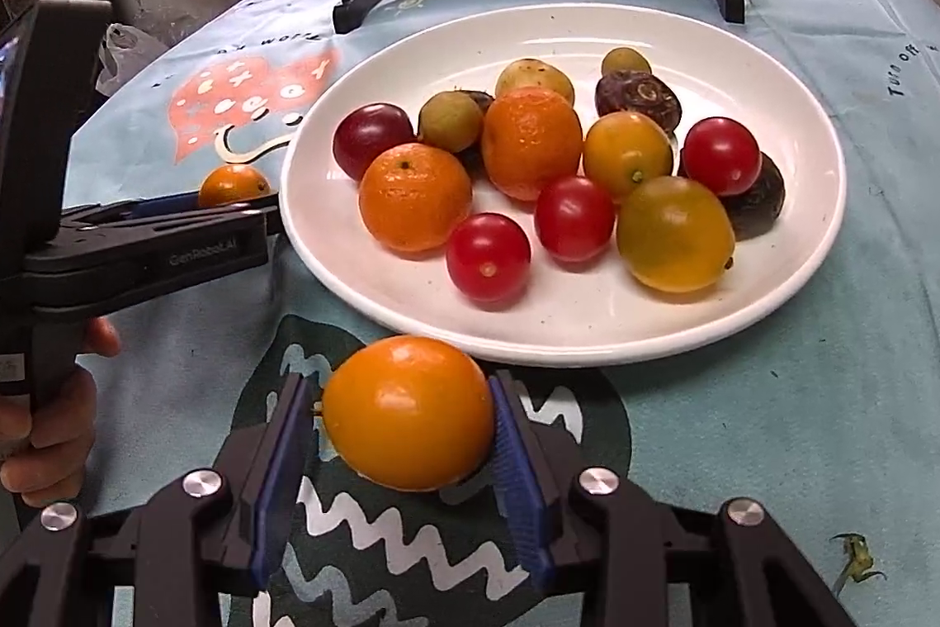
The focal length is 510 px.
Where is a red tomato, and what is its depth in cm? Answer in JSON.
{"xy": [572, 216], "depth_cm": 16.5}
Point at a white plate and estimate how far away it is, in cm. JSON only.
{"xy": [590, 316], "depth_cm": 16.4}
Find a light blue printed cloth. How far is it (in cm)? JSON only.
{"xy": [420, 626], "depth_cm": 11.7}
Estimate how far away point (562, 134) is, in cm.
18.1
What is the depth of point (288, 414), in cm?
10.0
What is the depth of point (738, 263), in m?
0.158
